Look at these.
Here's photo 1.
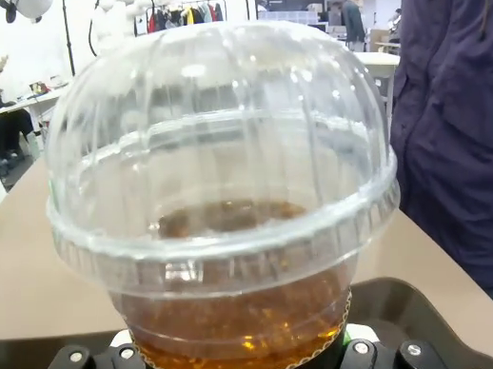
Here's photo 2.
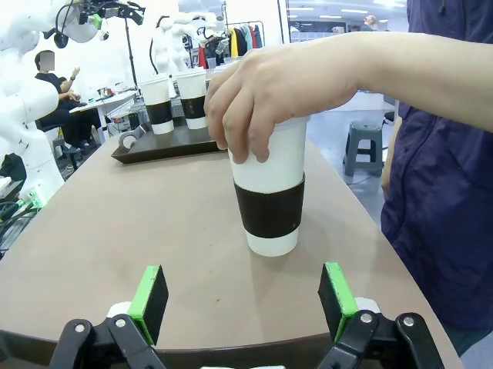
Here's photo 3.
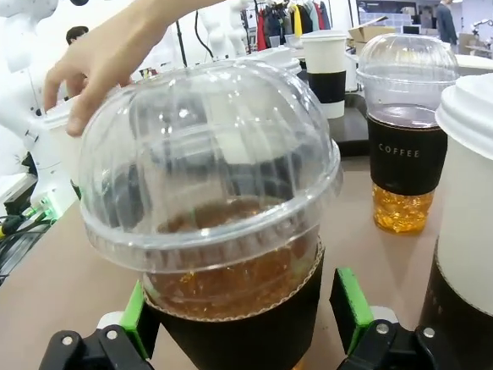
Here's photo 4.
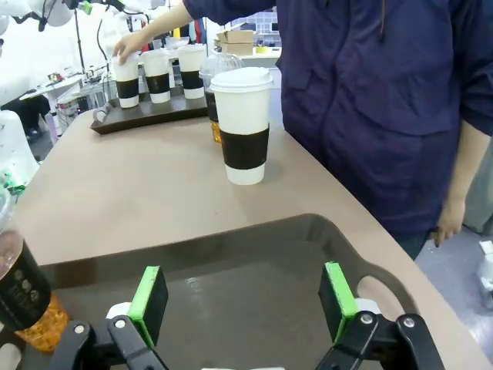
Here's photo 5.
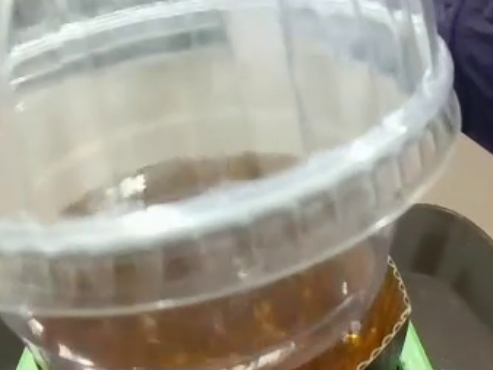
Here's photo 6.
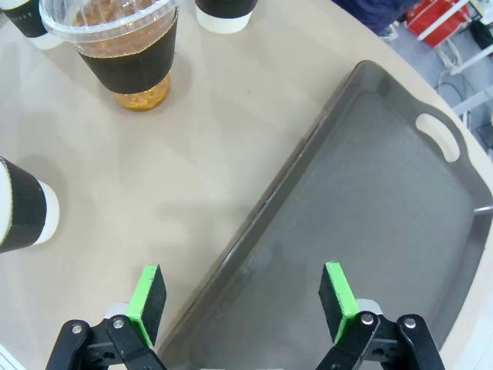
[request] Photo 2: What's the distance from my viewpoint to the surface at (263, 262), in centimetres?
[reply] 31 centimetres
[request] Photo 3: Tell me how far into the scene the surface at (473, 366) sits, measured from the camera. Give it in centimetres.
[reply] 10 centimetres
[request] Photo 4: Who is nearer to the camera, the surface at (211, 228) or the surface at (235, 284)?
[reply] The surface at (235, 284)
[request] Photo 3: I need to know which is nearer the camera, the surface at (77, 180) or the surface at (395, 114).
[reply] The surface at (395, 114)
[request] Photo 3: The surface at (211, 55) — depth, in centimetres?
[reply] 218 centimetres
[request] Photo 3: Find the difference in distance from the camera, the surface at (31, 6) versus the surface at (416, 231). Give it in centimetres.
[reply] 33 centimetres
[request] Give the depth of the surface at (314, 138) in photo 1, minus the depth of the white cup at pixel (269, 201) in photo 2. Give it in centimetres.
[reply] -19 centimetres
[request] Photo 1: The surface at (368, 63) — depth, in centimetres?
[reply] 191 centimetres
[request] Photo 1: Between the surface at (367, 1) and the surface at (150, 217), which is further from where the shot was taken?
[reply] The surface at (367, 1)
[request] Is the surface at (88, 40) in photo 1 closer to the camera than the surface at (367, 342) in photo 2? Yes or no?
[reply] No
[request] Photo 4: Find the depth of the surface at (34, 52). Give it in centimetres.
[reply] 178 centimetres
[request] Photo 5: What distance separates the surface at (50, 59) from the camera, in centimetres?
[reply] 8 centimetres
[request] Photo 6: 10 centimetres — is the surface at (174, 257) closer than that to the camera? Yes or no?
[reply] No
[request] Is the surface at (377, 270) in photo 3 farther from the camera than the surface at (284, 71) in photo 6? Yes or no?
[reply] No
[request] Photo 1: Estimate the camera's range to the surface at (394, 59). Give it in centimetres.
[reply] 202 centimetres
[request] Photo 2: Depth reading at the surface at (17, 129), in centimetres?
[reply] 61 centimetres
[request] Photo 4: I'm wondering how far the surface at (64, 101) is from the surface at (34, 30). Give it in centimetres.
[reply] 83 centimetres
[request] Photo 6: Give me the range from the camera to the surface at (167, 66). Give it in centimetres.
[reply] 20 centimetres
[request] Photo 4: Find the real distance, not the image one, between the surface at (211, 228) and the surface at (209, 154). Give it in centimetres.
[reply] 21 centimetres
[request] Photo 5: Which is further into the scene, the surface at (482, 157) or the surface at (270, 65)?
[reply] The surface at (482, 157)
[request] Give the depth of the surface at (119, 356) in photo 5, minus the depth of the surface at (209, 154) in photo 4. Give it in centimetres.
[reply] -45 centimetres
